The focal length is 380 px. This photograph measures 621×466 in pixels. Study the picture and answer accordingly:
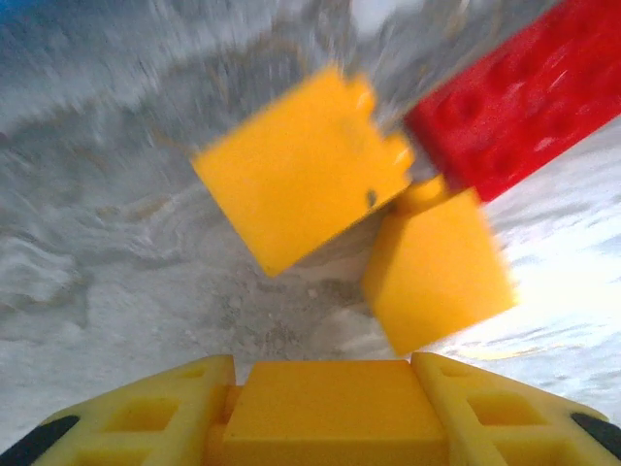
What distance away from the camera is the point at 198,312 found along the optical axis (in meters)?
0.119

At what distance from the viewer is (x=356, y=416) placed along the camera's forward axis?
0.228 ft

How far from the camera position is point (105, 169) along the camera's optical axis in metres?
0.116

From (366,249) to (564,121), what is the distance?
6.1 centimetres

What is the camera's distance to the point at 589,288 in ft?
0.384

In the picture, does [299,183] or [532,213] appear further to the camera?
[532,213]

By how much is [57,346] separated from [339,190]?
0.345 ft

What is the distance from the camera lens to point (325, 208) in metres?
0.084

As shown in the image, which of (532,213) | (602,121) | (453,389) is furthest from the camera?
(532,213)

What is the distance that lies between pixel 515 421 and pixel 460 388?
0.038 feet

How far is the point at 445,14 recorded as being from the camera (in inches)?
4.36

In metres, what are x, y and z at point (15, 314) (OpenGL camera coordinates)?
(-0.095, -0.026, -0.120)

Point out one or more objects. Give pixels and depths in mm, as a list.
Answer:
- orange-yellow lego [335,415]: 70 mm
- long red lego [529,91]: 93 mm

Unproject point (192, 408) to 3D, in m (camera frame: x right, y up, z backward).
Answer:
(-0.022, -0.031, -0.066)

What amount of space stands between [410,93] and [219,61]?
0.058 m

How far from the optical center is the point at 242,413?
2.82 inches

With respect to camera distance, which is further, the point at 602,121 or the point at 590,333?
the point at 590,333

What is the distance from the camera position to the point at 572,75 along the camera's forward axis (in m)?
0.092
